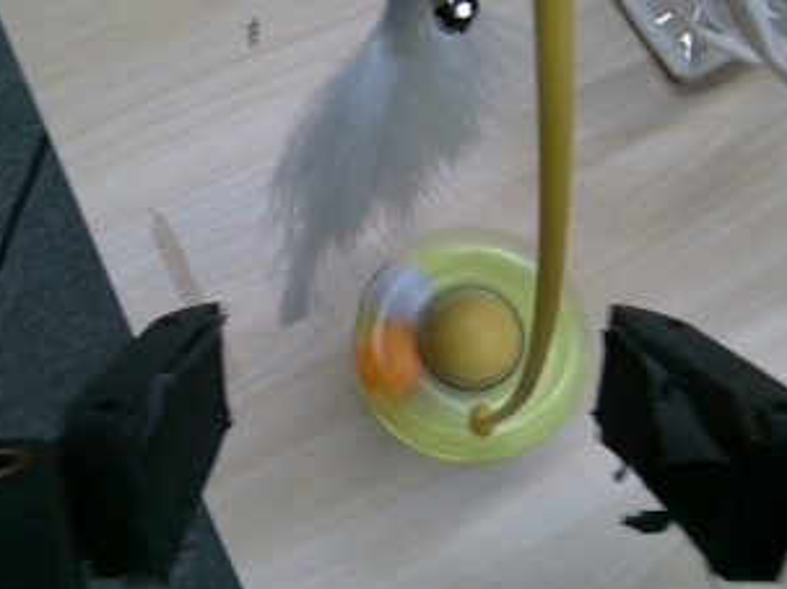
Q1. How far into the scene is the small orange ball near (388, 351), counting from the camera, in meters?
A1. Seen from the camera, the small orange ball near (388, 351) lies at a depth of 0.202 meters.

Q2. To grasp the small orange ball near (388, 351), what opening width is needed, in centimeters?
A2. In reality, the small orange ball near (388, 351) is 2.3 centimeters wide.

